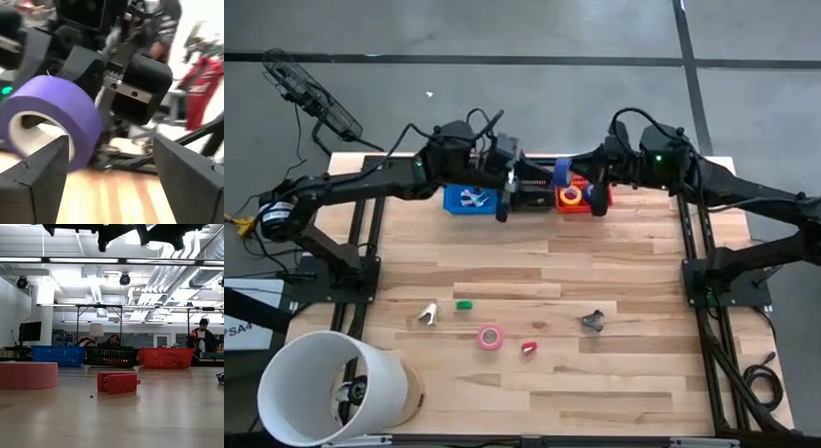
What forward distance along the gripper's axis separates the fingertips from the roll @ 49,115?
=> 0.006m
Which direction, up or down in its own view, must the hand go to point right at the roll @ 49,115?
Options: down | up
=> up
How far apart sideways are the gripper tips and the roll @ 49,115, and in what direction?
Options: left 0.034m | right 0.034m
=> left 0.034m
